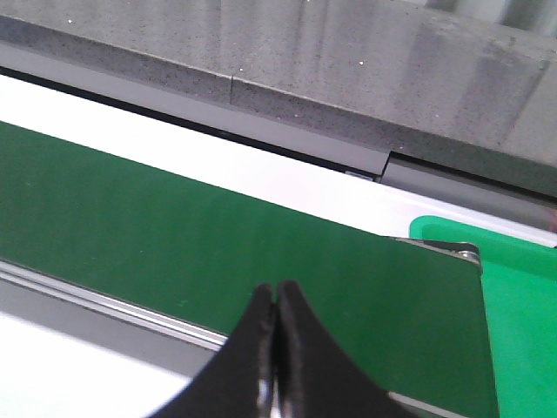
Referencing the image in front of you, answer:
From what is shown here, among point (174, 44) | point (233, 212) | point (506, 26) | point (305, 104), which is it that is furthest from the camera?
point (506, 26)

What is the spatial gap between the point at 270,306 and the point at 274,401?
20 millimetres

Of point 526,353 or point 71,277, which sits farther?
point 526,353

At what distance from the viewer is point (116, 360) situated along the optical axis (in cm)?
33.6

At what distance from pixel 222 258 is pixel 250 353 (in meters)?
0.27

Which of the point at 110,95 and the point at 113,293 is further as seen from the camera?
the point at 110,95

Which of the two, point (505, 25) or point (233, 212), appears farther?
point (505, 25)

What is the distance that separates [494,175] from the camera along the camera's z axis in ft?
1.72

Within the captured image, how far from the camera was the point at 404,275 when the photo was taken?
0.36m

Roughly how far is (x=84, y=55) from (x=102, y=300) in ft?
1.30

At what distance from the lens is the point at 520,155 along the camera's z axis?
50.8 centimetres

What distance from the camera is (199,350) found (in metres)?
0.33

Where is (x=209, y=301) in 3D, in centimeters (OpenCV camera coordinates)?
(-4.8, 7.5, 31.3)

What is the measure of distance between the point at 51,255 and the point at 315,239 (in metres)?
0.21

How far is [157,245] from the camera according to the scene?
0.35 m

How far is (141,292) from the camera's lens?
310 millimetres

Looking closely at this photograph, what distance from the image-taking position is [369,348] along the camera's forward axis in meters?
0.30

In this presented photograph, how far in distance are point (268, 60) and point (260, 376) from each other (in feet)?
1.87

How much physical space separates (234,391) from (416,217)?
506 mm

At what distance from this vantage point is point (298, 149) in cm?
59.1

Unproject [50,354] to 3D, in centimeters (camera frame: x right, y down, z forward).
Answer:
(-17.2, 11.9, 33.0)

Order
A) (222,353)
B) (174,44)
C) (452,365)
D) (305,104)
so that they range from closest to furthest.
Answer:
(222,353), (452,365), (305,104), (174,44)

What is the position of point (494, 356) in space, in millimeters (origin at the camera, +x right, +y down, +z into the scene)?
(201, 144, 396)
